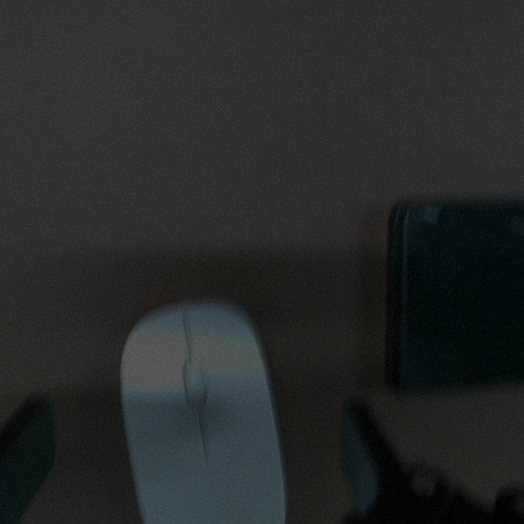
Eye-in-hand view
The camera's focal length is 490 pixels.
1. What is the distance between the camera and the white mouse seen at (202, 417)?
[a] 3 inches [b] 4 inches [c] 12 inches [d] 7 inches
[d]
